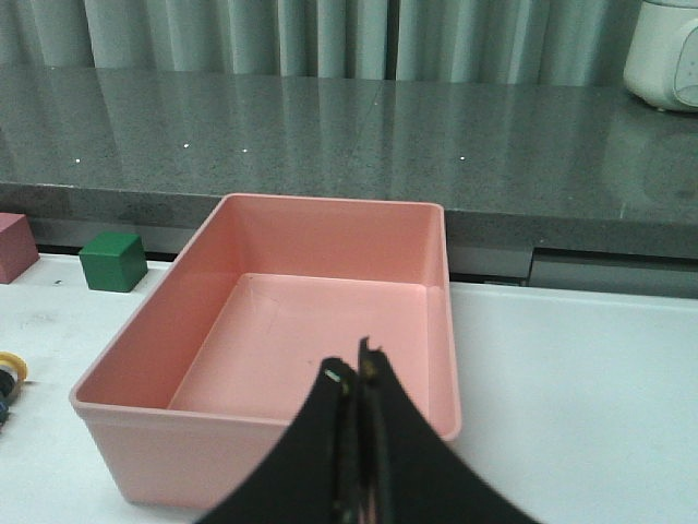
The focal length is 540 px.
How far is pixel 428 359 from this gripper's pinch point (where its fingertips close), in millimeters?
398

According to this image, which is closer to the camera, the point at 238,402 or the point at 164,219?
the point at 238,402

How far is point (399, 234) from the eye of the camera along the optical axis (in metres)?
0.581

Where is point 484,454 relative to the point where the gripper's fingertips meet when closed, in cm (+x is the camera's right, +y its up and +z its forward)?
(10.4, -12.6, 29.9)

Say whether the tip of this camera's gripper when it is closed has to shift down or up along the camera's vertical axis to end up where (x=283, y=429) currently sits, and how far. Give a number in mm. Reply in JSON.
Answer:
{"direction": "down", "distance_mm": 72}

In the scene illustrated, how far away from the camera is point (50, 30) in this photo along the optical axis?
1186 millimetres

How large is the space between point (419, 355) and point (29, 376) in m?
0.357

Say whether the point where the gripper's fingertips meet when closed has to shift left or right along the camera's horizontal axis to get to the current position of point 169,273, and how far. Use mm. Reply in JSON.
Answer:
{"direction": "left", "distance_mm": 150}

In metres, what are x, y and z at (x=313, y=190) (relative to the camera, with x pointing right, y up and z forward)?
(-0.037, 0.068, 0.625)

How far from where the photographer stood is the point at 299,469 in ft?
0.241

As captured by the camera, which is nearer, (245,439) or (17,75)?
(245,439)

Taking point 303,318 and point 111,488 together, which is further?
point 303,318

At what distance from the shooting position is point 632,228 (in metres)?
0.559

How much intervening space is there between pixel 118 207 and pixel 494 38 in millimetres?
822

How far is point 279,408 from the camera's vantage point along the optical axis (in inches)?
17.70

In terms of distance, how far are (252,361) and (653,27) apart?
826 millimetres

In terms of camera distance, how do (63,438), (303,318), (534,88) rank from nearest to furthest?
1. (63,438)
2. (303,318)
3. (534,88)

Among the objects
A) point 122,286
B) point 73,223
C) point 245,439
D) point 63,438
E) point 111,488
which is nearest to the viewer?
point 245,439

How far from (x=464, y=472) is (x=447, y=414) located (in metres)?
0.284

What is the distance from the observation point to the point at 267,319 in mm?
554

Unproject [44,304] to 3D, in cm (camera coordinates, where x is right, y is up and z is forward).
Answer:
(-32.6, -5.9, 58.6)

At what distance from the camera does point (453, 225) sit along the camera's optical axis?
1.932 ft

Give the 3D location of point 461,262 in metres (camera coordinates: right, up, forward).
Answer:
(0.134, -0.015, 0.621)

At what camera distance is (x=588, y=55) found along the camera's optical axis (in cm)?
105.5

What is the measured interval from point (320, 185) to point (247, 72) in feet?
2.109

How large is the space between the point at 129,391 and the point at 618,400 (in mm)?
399

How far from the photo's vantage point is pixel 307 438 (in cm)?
8.1
